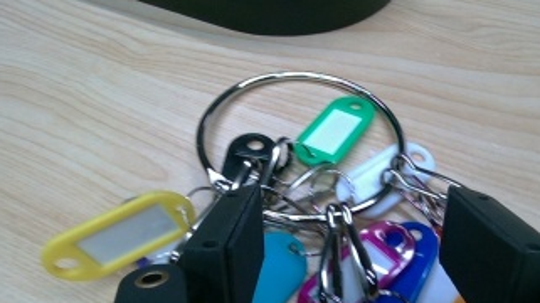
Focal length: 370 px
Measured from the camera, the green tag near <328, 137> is 15.4 centimetres away.
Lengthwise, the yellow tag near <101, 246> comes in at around 4.7 centimetres.
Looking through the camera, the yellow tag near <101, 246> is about 11.4 centimetres away.
